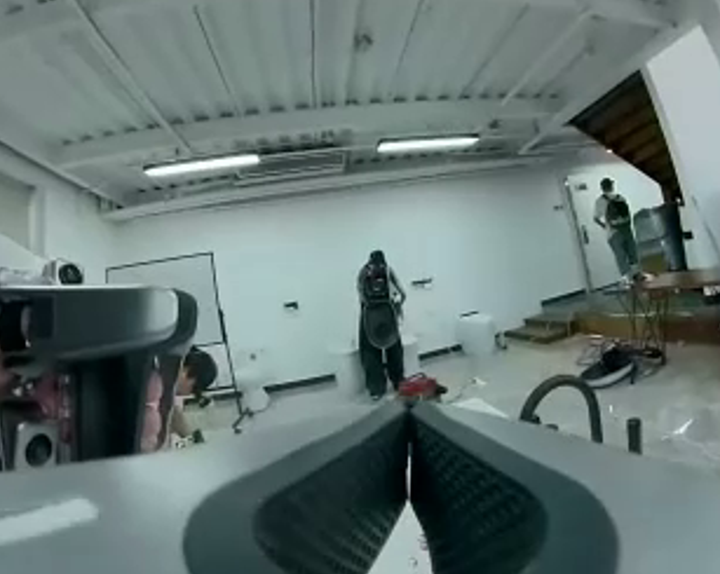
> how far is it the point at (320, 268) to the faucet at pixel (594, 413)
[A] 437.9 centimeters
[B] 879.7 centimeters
A
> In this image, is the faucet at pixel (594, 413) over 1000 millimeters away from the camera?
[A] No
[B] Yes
A
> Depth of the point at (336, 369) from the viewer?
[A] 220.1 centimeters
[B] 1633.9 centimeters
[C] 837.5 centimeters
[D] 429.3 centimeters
D
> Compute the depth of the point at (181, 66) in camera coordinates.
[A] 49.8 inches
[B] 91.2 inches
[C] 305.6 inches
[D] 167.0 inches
B
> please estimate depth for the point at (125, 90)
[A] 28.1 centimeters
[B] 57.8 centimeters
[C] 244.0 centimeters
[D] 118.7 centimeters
C
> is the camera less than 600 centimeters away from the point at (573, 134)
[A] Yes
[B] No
A
